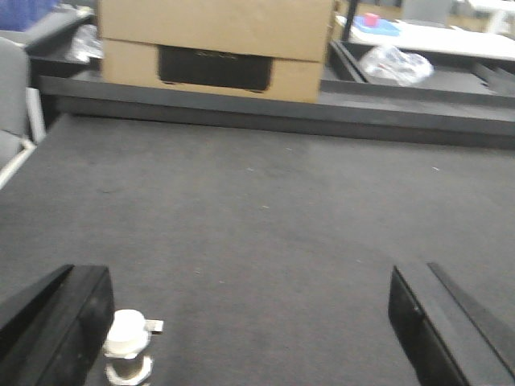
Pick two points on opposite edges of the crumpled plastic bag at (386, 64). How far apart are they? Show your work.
True size ≈ 27.5 cm
Opposite edges: (358, 61), (433, 69)
Apparent size = √((433 − 358)² + (69 − 61)²) = 75 px
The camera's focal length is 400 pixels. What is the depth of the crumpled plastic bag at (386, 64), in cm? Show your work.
Distance from the camera = focal length × true size / apparent size = 400 × 27.5 / 75 = 146.7 cm
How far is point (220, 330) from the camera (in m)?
0.461
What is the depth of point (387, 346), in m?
0.470
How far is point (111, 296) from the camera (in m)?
0.112
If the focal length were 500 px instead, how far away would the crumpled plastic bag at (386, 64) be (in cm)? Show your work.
Distance from the camera = focal length × true size / apparent size = 500 × 27.5 / 75 = 183.3 cm
